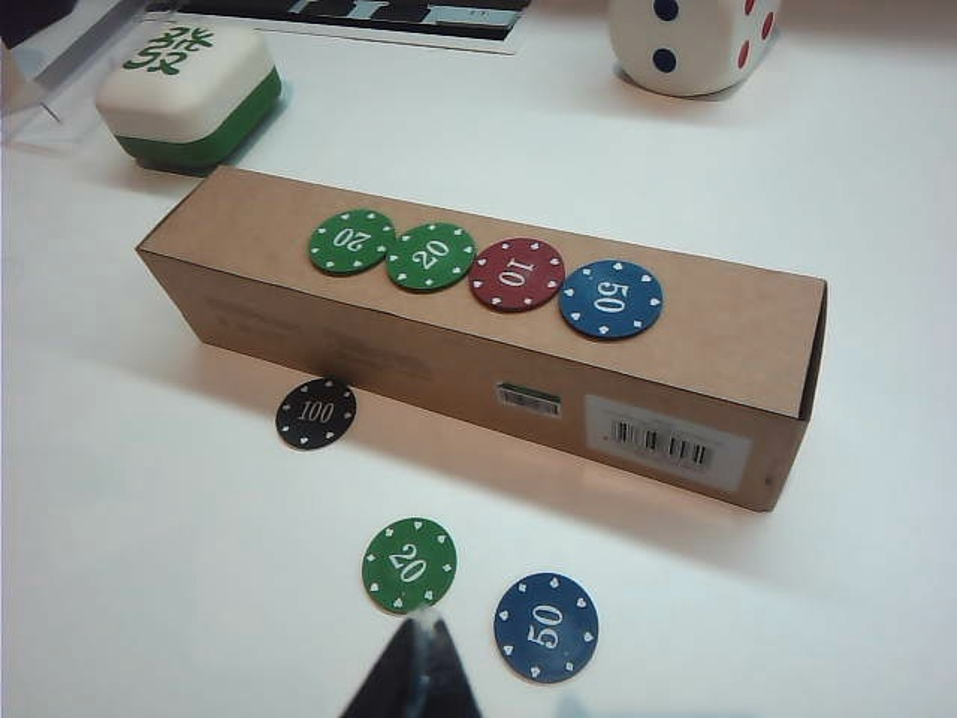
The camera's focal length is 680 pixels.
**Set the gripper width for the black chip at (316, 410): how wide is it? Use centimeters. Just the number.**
4.0

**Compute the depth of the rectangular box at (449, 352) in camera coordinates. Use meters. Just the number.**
0.271

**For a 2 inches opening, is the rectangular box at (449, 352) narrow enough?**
No.

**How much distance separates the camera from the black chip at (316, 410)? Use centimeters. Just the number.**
32.5

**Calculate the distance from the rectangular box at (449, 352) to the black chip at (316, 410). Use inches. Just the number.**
3.5

